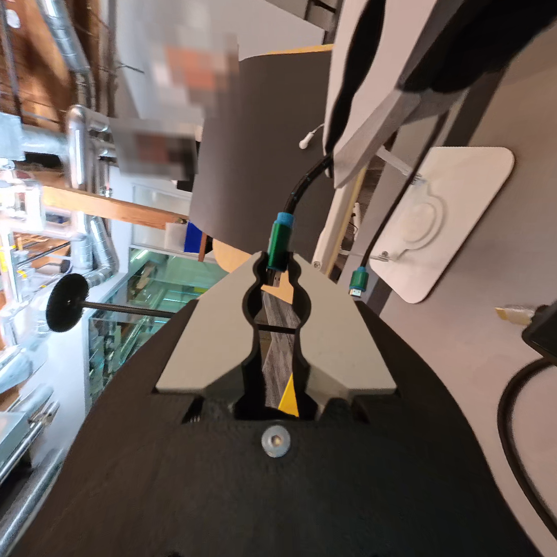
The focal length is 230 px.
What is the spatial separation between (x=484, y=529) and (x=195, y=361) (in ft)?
0.226

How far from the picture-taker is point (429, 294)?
347 mm

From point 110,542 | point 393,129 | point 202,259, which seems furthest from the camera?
point 202,259

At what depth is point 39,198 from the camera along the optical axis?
2.015 meters

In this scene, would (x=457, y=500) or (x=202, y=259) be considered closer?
(x=457, y=500)

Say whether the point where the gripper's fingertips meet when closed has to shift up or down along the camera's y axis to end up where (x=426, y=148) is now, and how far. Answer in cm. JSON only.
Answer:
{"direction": "up", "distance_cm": 18.5}

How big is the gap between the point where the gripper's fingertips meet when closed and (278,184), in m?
0.239

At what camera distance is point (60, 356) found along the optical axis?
9.668ft

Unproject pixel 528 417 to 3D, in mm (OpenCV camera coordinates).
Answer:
(237, 132, 222)

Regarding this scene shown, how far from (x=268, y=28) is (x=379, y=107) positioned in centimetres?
490.5

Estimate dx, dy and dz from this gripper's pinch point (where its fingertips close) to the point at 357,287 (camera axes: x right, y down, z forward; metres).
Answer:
(0.093, 0.026, 0.125)

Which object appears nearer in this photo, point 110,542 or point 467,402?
point 110,542

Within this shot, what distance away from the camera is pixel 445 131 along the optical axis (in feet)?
1.216

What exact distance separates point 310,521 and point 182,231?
1.660 meters

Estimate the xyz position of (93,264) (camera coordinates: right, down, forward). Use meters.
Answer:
(-2.658, -0.206, 3.353)

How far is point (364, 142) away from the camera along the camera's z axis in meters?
0.117

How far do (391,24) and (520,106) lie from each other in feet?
1.058

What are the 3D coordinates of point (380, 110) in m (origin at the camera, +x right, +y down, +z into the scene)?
(0.044, -0.073, 0.102)

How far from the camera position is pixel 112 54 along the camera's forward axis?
3.208 metres

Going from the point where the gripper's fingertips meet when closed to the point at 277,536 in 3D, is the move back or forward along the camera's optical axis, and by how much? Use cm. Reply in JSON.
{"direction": "back", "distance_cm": 11.4}

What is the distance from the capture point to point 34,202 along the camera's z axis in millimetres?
2006

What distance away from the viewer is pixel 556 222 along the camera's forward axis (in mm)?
227

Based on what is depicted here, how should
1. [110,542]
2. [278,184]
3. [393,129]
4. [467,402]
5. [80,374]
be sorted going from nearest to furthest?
[110,542] < [393,129] < [467,402] < [278,184] < [80,374]

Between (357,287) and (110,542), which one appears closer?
(110,542)

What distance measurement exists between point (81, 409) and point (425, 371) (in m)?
4.749

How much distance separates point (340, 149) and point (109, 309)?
197.3 centimetres

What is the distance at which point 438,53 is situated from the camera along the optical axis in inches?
3.16
